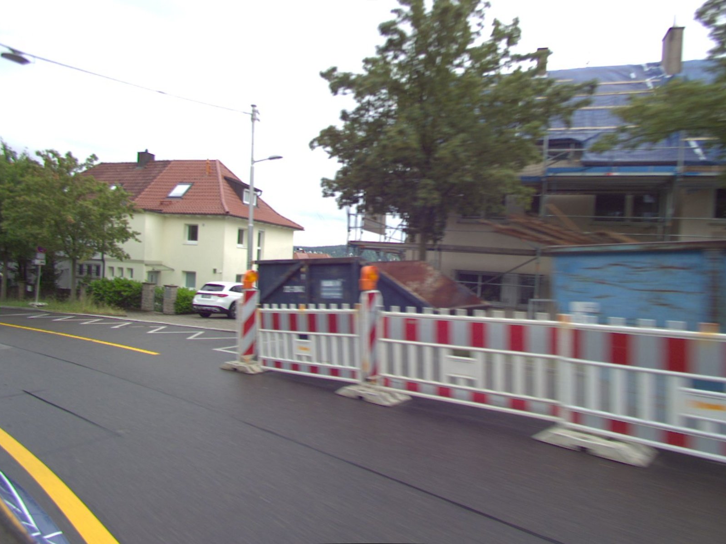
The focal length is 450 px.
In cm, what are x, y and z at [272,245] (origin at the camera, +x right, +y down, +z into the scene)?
(-611, -173, 3081)

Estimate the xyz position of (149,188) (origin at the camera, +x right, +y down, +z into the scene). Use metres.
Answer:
(-14.03, -5.35, 30.11)

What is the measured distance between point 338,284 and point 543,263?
9.83 meters

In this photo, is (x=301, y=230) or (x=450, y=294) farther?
(x=301, y=230)

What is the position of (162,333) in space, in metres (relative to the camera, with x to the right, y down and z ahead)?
(-5.30, 1.58, 12.12)

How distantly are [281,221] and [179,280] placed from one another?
778 centimetres

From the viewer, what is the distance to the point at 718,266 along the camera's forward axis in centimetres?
348

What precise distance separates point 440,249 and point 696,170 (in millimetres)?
6849

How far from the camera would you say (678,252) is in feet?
12.6

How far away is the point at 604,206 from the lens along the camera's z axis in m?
14.2

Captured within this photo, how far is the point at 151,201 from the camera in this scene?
94.9 feet

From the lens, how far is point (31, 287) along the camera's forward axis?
2855cm

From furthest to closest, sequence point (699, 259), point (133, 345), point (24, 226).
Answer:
point (24, 226)
point (133, 345)
point (699, 259)

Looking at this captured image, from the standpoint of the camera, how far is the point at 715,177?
11.1 meters

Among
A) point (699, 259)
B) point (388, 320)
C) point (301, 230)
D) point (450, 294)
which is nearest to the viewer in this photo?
point (699, 259)

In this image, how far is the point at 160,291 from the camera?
23570 millimetres

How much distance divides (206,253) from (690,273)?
84.2 ft

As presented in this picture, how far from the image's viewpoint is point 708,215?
12.2 metres

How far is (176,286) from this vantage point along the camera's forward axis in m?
27.2

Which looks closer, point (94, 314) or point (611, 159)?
point (611, 159)

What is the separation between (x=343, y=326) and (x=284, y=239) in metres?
27.2

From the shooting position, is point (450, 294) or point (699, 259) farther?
point (450, 294)

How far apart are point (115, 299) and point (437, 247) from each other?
18.5 meters
